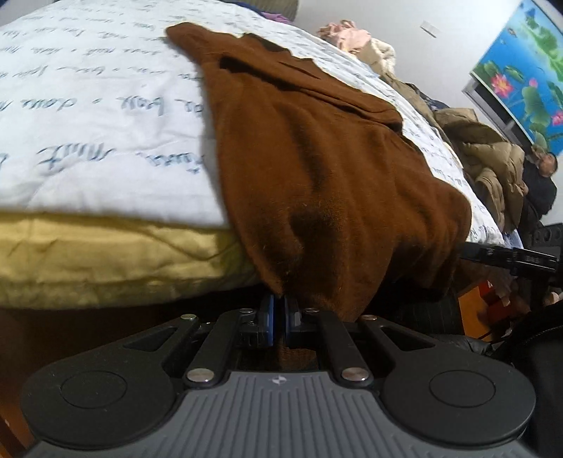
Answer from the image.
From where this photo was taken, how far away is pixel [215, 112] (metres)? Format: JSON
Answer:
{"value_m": 0.187}
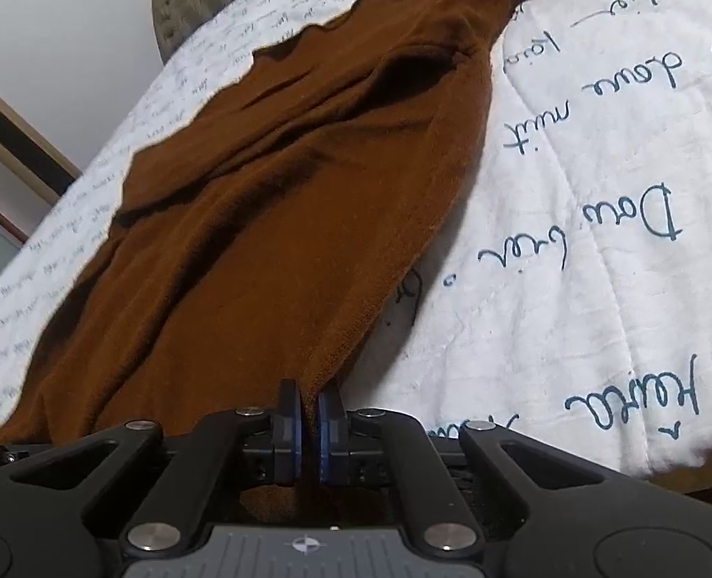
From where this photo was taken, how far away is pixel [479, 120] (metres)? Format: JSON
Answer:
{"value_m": 0.216}
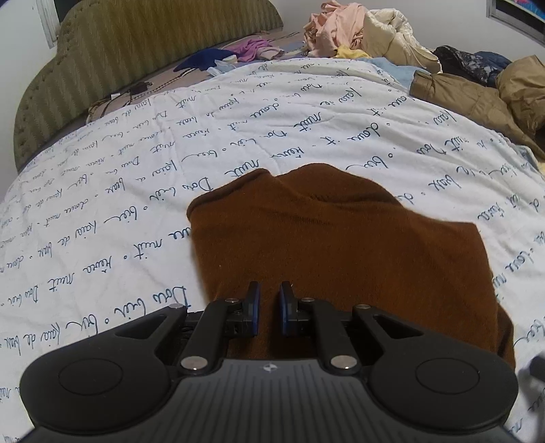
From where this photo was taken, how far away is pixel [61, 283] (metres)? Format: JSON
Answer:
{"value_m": 0.218}
